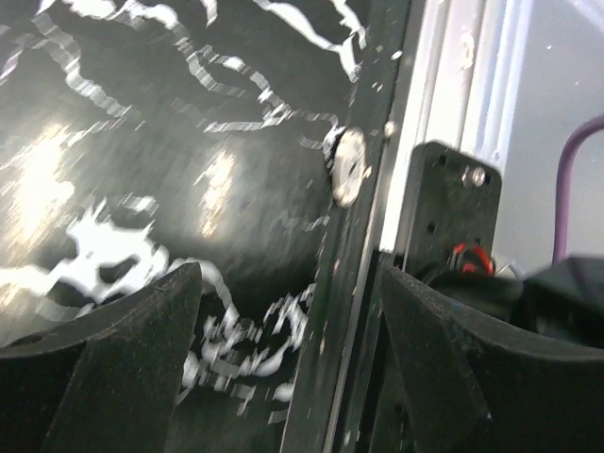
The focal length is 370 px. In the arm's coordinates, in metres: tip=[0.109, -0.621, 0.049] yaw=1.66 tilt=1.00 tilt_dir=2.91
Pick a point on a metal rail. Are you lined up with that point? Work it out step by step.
Metal rail: at (415, 142)
Where the gripper would land, going straight down: (267, 271)
Gap right in the picture ≈ 0.092 m
Gap up in the picture ≈ 0.073 m
Picture right, in the arm's axes = (cos(yaw), sin(yaw)) = (cos(1.66), sin(1.66)) = (-0.089, 0.996)
Picture up, in the arm's axes = (-sin(yaw), cos(yaw)) = (-0.996, -0.089)
Move = gap right × picture right + gap up × picture up = 0.092 × (-0.089, 0.996) + 0.073 × (-0.996, -0.089) = (-0.081, 0.085) m
Target = tip + move = (0.109, -0.621) + (-0.081, 0.085) = (0.028, -0.536) m
Distance to move = √((-0.081)² + 0.085²) = 0.117 m
Lined up (within 0.02 m)? 0.117 ≥ 0.02, so no
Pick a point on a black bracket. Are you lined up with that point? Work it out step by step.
Black bracket: at (444, 208)
Where the gripper would land, going straight down: (267, 271)
Gap right in the picture ≈ 0.105 m
Gap up in the picture ≈ 0.034 m
Picture right, in the arm's axes = (cos(yaw), sin(yaw)) = (cos(1.66), sin(1.66)) = (-0.089, 0.996)
Picture up, in the arm's axes = (-sin(yaw), cos(yaw)) = (-0.996, -0.089)
Move = gap right × picture right + gap up × picture up = 0.105 × (-0.089, 0.996) + 0.034 × (-0.996, -0.089) = (-0.043, 0.102) m
Target = tip + move = (0.109, -0.621) + (-0.043, 0.102) = (0.066, -0.519) m
Distance to move = √((-0.043)² + 0.102²) = 0.111 m
Lined up (within 0.02 m)? 0.111 ≥ 0.02, so no
